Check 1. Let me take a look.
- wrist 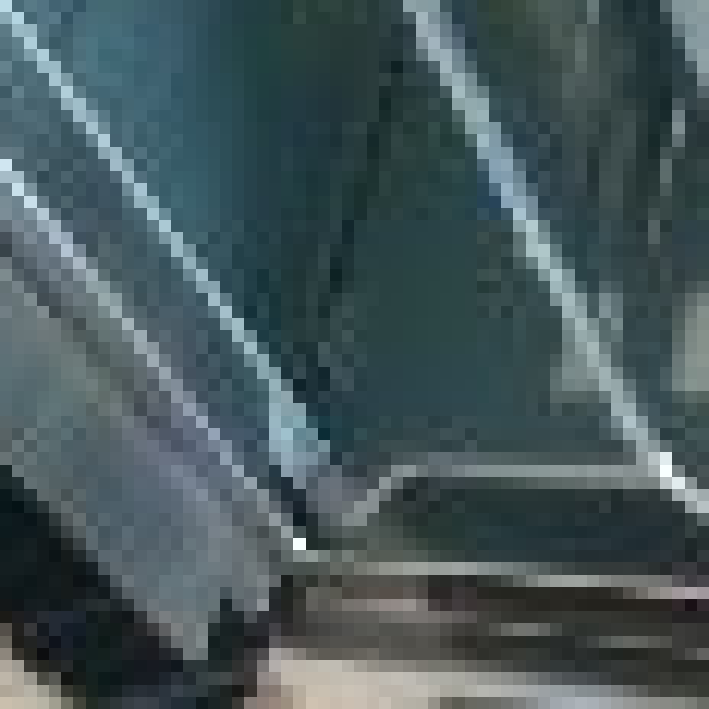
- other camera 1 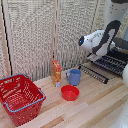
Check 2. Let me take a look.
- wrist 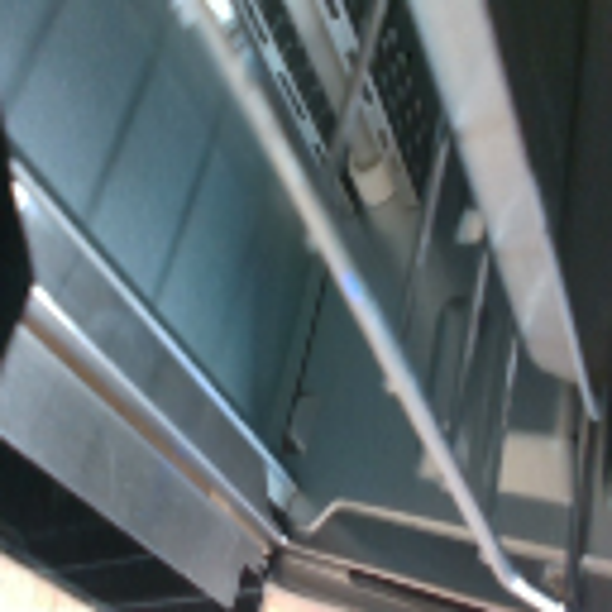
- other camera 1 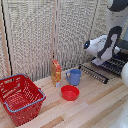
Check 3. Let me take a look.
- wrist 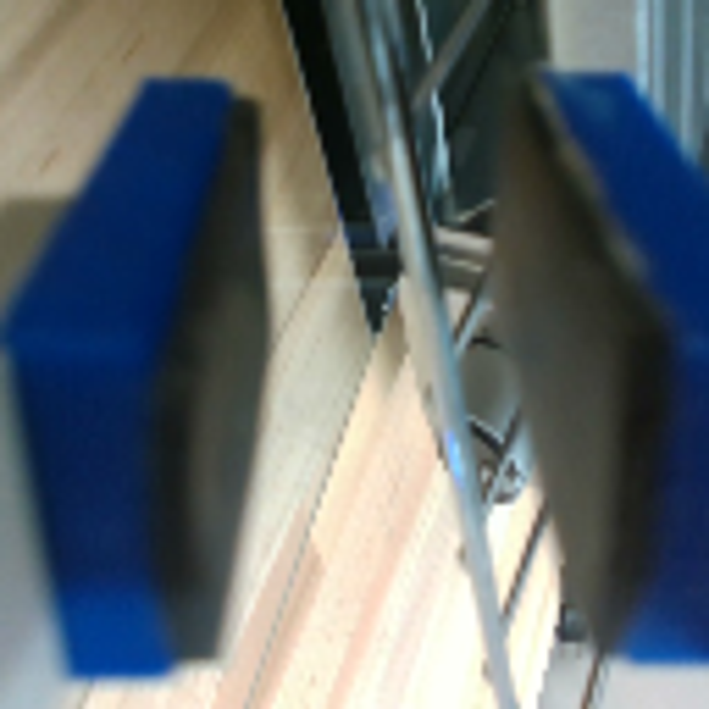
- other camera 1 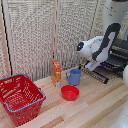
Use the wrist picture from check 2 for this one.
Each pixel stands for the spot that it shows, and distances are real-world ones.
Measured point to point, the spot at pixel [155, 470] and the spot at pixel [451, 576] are 7.5 centimeters apart.
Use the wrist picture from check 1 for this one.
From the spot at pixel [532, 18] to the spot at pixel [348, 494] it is 6.8 centimeters.
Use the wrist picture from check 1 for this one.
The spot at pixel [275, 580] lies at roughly 23.8 centimeters from the camera.
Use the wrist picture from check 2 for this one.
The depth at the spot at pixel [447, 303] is 17.5 centimeters.
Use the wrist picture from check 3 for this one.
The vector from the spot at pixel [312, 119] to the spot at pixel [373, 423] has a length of 10.2 centimeters.
